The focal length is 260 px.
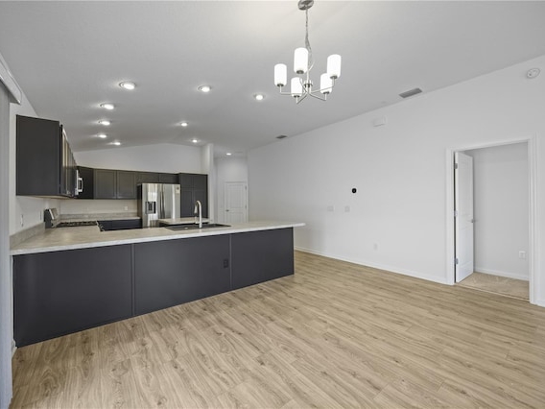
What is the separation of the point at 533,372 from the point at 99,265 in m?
3.84

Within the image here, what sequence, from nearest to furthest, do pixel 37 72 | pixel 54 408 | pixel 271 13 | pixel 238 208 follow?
pixel 54 408 < pixel 271 13 < pixel 37 72 < pixel 238 208

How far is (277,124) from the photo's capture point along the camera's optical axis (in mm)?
5449

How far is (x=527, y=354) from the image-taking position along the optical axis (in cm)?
209

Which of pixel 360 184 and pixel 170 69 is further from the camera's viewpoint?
pixel 360 184

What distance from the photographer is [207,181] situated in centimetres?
755

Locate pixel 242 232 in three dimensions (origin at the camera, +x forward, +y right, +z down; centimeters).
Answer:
(385, -43, 41)

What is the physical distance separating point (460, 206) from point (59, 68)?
203 inches

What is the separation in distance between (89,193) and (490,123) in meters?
7.66

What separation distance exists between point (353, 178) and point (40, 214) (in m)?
5.19

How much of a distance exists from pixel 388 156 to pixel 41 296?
4954 millimetres

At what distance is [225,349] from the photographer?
2.27 metres

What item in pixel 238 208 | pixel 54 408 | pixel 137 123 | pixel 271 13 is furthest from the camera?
pixel 238 208

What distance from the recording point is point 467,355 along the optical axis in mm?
2100

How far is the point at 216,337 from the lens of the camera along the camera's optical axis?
248 cm

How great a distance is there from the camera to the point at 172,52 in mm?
2493

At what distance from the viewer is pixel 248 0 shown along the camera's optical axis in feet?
6.41

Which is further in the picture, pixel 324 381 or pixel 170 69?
pixel 170 69

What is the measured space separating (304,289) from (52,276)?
2.85 m

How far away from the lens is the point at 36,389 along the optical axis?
1854mm

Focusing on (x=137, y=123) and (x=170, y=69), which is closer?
(x=170, y=69)

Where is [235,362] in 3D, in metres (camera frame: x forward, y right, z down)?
(2.09, -0.29, 1.24)

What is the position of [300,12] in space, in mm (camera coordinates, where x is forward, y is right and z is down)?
(2173, 238, -1582)
